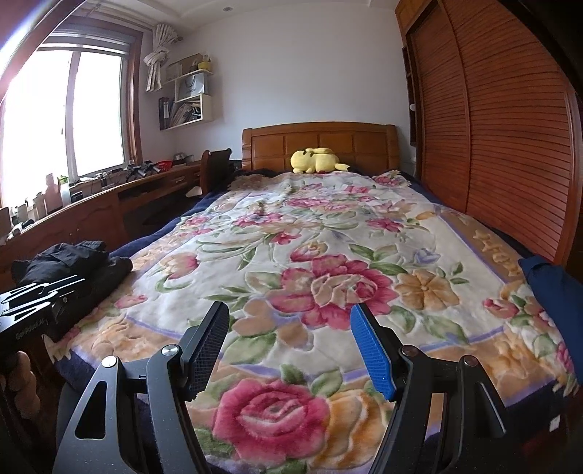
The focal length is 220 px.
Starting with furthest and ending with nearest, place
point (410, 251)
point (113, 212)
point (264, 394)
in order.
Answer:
point (113, 212), point (410, 251), point (264, 394)

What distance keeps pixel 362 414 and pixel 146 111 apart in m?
3.303

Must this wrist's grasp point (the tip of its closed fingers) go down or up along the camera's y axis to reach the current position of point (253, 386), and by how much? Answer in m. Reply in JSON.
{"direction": "down", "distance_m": 0.131}

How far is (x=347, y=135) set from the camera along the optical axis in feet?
5.772

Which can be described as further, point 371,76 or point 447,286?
point 371,76

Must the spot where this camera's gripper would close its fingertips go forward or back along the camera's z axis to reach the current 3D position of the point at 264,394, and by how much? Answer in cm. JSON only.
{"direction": "forward", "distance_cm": 9.3}

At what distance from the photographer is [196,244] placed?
618 millimetres

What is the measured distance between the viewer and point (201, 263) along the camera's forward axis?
20.61 inches

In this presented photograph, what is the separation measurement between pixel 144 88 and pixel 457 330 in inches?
136.40

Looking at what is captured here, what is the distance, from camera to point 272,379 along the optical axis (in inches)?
9.51

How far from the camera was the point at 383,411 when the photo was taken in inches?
7.25

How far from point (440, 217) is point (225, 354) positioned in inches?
28.00

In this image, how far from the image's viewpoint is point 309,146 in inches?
71.75

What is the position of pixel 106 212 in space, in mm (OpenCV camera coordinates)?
(-1238, -235, 1089)

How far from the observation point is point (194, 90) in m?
2.100

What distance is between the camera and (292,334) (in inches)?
12.35

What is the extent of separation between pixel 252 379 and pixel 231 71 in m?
2.547

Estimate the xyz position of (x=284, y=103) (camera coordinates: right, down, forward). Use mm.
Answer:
(-84, -1326, 1759)

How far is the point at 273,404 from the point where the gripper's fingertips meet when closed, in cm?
16.4

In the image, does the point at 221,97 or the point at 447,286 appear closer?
the point at 447,286

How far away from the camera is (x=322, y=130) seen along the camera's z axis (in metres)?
1.776

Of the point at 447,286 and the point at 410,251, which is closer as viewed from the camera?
the point at 447,286

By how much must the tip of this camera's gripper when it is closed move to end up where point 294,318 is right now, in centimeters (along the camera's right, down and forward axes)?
(0.1, 7.7, 21.8)

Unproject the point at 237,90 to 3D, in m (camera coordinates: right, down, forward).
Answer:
(-0.553, -1.549, 1.771)

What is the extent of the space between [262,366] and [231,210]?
0.761 meters

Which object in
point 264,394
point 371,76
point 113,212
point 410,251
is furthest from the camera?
point 371,76

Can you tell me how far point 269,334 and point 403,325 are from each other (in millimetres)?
208
